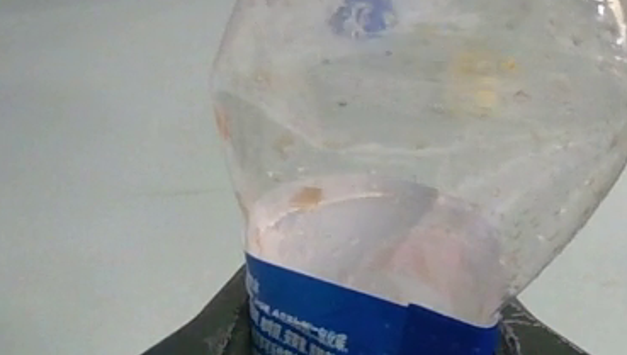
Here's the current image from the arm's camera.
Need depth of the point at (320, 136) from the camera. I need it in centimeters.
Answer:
Roughly 9.5 centimeters from the viewpoint.
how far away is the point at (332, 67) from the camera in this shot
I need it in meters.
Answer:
Somewhere near 0.094 meters.
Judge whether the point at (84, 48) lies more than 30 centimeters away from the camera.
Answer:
Yes
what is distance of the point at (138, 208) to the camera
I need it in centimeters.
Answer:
Looks like 43.4 centimeters.
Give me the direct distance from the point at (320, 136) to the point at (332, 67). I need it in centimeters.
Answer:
They're about 0.9 centimeters apart.
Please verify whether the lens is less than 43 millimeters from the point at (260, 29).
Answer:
No
